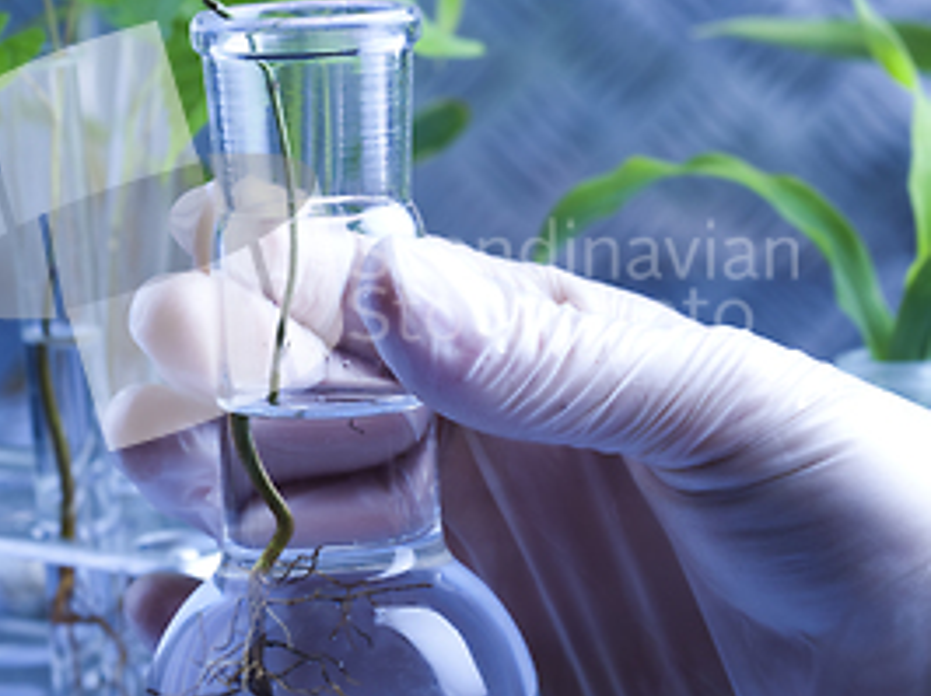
Prompt: How much distance separates the camera from the glass flask neck?
a. 23.3 centimetres b. 61.6 centimetres c. 37.9 centimetres
Response: c

Prompt: To pick up the glass flask neck, how wide is it across?
a. 3.5 centimetres b. 1.9 centimetres
Response: a

Prompt: camera to the round-bottom flask distance pls
a. 61.2 centimetres b. 37.7 centimetres
Response: b

Prompt: Depth to the plant stem at (281, 131), please.
a. 37.8 centimetres b. 14.5 centimetres c. 61.2 centimetres d. 23.4 centimetres
Response: a

